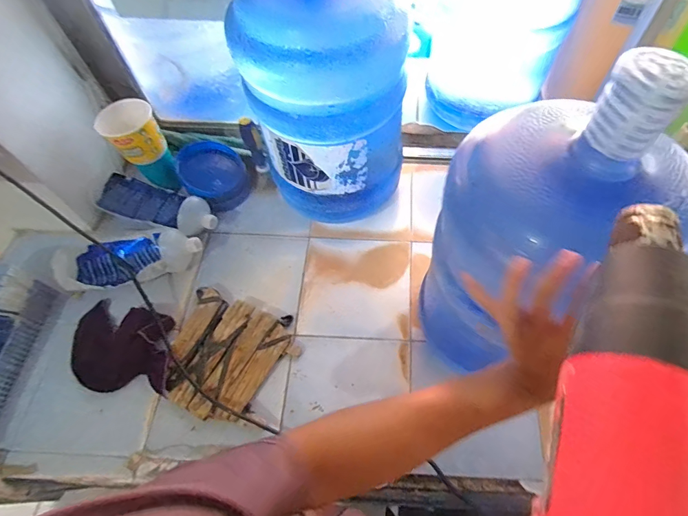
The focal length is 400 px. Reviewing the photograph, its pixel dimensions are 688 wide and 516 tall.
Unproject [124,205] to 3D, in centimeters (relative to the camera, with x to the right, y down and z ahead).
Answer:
(-43.4, -10.4, 82.8)

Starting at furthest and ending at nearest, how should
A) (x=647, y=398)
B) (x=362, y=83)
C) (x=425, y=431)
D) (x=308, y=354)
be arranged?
(x=308, y=354)
(x=362, y=83)
(x=425, y=431)
(x=647, y=398)

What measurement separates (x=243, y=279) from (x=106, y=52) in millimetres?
475

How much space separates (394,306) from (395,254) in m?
0.109

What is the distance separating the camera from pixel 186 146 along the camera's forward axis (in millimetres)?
826

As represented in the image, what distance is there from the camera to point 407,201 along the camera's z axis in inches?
34.07

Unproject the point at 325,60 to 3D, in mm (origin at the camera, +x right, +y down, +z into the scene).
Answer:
(-21, -242, 489)

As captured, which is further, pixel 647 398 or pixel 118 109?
pixel 118 109

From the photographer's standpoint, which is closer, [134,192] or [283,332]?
[283,332]

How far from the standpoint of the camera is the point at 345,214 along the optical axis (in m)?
0.761

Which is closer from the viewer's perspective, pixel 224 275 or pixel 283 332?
pixel 283 332

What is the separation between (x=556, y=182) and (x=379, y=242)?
0.445 meters

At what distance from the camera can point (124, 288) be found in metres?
0.729

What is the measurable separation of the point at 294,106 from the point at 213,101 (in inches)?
15.37

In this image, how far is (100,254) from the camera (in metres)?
0.772

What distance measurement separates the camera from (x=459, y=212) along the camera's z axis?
423 millimetres

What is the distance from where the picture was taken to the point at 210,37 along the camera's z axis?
75.3cm

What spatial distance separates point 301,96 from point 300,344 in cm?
39.3

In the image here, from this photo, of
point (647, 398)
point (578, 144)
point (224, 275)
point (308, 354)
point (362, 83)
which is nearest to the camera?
point (647, 398)

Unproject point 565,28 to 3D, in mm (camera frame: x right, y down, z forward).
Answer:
(400, -413, 681)

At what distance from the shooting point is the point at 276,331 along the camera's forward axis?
0.679 m

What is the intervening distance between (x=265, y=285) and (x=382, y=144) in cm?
32.8

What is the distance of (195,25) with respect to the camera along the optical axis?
28.82 inches
